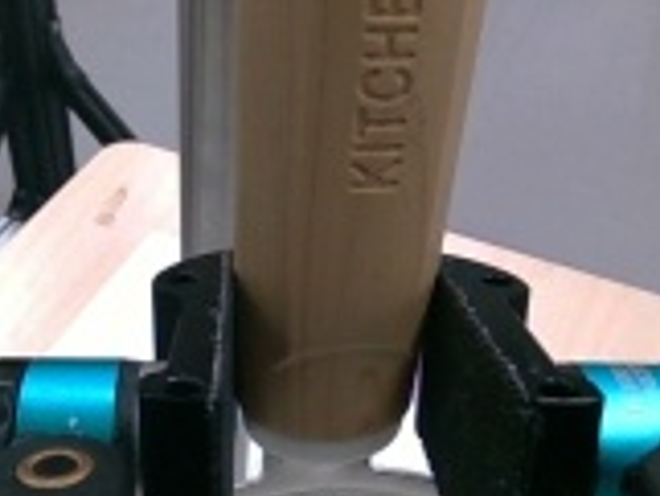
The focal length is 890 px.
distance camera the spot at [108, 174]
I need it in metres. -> The depth is 0.622 metres.
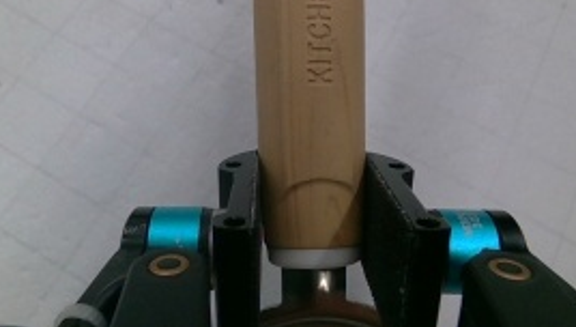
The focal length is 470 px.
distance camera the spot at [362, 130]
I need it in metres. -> The depth is 0.099 metres.
